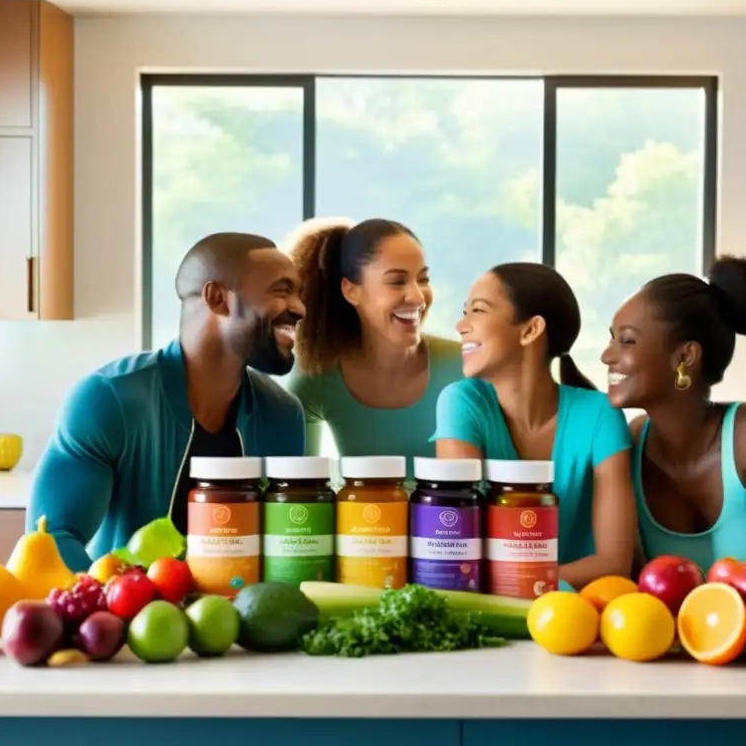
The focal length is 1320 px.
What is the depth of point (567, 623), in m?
1.601
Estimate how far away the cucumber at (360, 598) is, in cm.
166.3
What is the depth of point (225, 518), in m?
1.670
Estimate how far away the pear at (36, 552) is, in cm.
170.6
